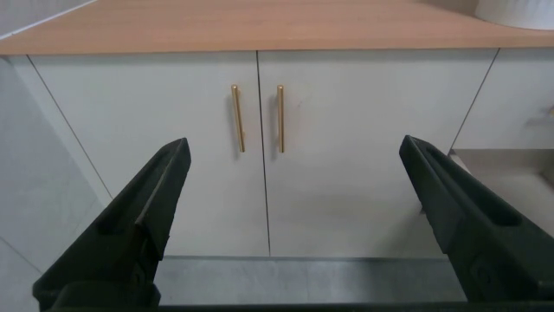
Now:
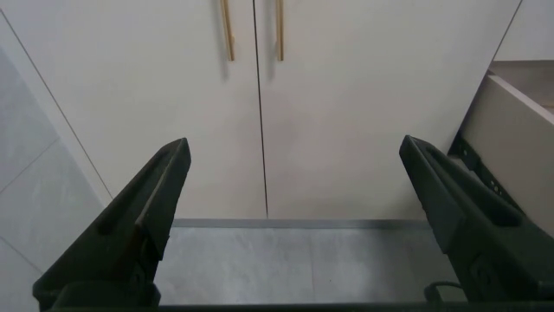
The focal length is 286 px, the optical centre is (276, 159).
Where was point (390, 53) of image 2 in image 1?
[370, 143]
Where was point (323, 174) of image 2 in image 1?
[317, 224]
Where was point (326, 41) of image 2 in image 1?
[318, 135]
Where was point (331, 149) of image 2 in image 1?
[323, 206]
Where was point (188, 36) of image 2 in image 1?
[207, 132]
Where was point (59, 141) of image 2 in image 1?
[97, 201]
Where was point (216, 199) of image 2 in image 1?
[226, 241]
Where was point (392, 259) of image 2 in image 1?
[378, 290]
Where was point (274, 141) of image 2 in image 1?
[276, 201]
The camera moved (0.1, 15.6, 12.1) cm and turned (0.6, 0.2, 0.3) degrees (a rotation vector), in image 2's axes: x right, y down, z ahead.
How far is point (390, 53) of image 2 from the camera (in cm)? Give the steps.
Match in image 1: (370, 143)
Lens distortion: small
Without the rotation = (370, 143) rotated by (-0.6, -0.2, -0.3) degrees = (369, 146)
Parallax in y = 146 − 53 = 93 px
Pixels from centre = 146 − 159 = -13 px
Depth = (focal length × move down − pixels from centre × move ahead) ÷ parallax = (286 × 15.6 − (-13) × 12.1) ÷ 93 = (4461.6 − (-157.3)) ÷ 93 = 4618.9 ÷ 93 = 49.7 cm
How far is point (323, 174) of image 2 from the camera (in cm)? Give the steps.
Match in image 1: (317, 224)
Lens distortion: small
Without the rotation = (317, 224) rotated by (-0.6, -0.2, -0.3) degrees = (316, 227)
Parallax in y = 227 − 174 = 53 px
Pixels from centre = 227 − 159 = 68 px
Depth = (focal length × move down − pixels from centre × move ahead) ÷ parallax = (286 × 15.6 − 68 × 12.1) ÷ 53 = (4461.6 − 822.8) ÷ 53 = 3638.8 ÷ 53 = 68.7 cm
